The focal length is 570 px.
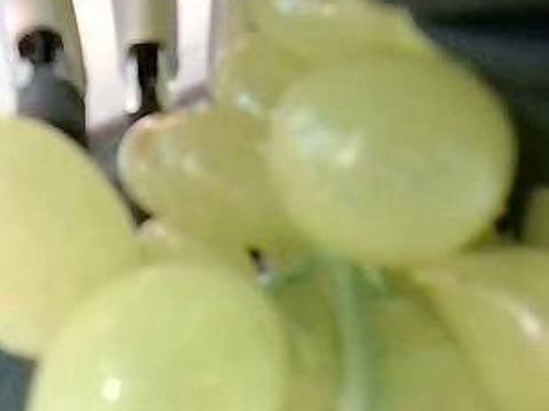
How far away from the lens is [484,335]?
0.07m

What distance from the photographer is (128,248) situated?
0.07 m

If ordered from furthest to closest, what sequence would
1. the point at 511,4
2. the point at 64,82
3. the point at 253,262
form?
the point at 64,82
the point at 253,262
the point at 511,4

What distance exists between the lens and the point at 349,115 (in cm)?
6.6

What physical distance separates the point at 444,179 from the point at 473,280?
15 mm

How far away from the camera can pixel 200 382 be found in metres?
0.06

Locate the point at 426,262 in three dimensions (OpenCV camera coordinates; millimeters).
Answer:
(18, 7, 73)

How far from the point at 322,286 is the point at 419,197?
0.76 inches

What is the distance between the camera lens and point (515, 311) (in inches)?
2.82

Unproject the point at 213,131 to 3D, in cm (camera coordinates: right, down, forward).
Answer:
(-0.9, -1.1, 8.2)

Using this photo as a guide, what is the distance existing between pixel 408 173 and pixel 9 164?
46mm

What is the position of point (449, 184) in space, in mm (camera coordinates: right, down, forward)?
(20, -2, 68)

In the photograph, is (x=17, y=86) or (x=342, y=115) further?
(x=17, y=86)

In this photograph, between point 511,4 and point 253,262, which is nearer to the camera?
point 511,4

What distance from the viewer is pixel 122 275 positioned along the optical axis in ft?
0.22

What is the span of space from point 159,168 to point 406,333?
41 millimetres

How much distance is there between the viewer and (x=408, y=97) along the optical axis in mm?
67

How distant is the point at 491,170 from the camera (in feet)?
0.23

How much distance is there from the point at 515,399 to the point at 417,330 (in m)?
0.01

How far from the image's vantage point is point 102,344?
5.9 cm

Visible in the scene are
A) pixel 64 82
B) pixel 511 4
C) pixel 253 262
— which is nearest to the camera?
pixel 511 4

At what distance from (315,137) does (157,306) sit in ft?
0.09

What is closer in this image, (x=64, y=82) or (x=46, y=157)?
(x=46, y=157)
